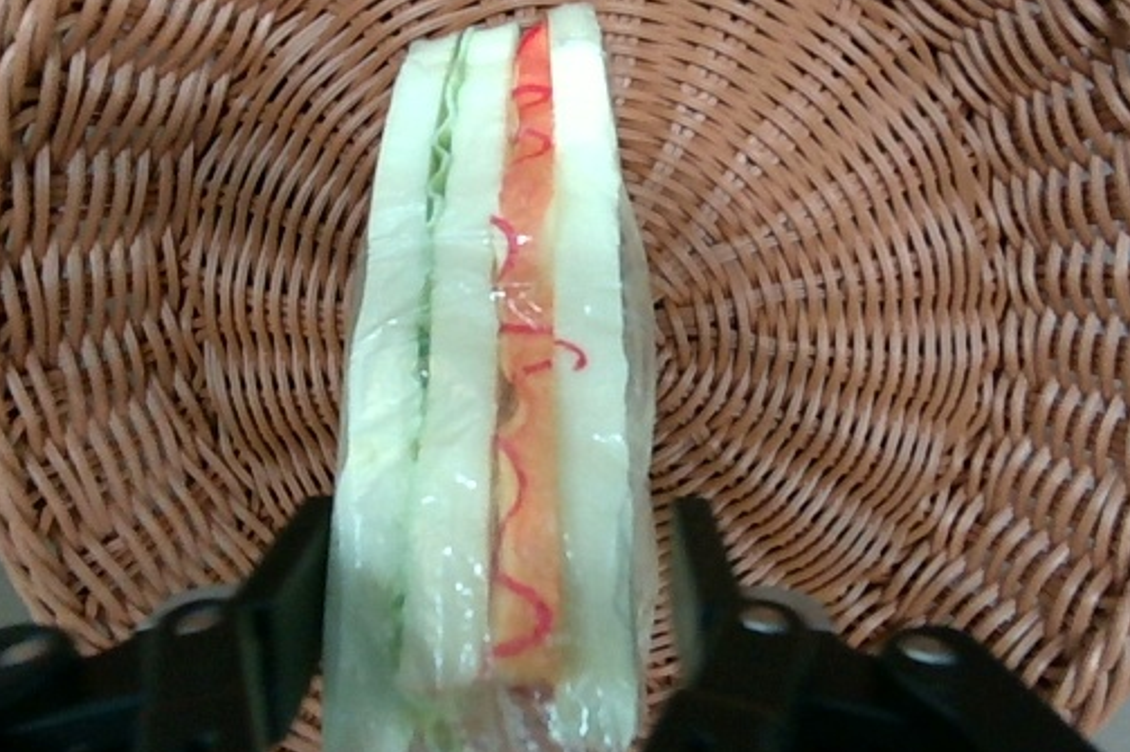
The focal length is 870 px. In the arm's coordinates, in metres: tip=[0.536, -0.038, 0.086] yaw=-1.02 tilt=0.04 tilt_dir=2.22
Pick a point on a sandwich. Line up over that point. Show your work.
Sandwich: at (506, 425)
Spot straight below the gripper: (512, 535)
Error right in the image ≈ 0.001 m
Error up in the image ≈ 0.027 m
Image right, in the arm's axes = (cos(yaw), sin(yaw)) = (cos(-1.02), sin(-1.02)) = (0.523, -0.852)
Image up, in the arm's axes = (-sin(yaw), cos(yaw)) = (0.852, 0.523)
Move = error right * image right + error up * image up = 0.001 * (0.523, -0.852) + 0.027 * (0.852, 0.523) = (0.024, 0.013) m
New position = tip + move = (0.536, -0.038) + (0.024, 0.013) = (0.560, -0.025) m
Distance to move = sqrt(0.024^2 + 0.013^2) = 0.027 m
Lined up already (within 0.02 m)? 0.027 >= 0.02, so no
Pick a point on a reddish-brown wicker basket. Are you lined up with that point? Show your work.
Reddish-brown wicker basket: at (931, 156)
Spot straight below the gripper: (512, 535)
Error right in the image ≈ 0.101 m
Error up in the image ≈ 0.066 m
Image right, in the arm's axes = (cos(yaw), sin(yaw)) = (cos(-1.02), sin(-1.02)) = (0.523, -0.852)
Image up, in the arm's axes = (-sin(yaw), cos(yaw)) = (0.852, 0.523)
Move = error right * image right + error up * image up = 0.101 * (0.523, -0.852) + 0.066 * (0.852, 0.523) = (0.109, -0.052) m
New position = tip + move = (0.536, -0.038) + (0.109, -0.052) = (0.645, -0.090) m
Distance to move = sqrt(0.109^2 + (-0.052)^2) = 0.121 m
Lined up (within 0.02 m)? 0.121 >= 0.02, so no
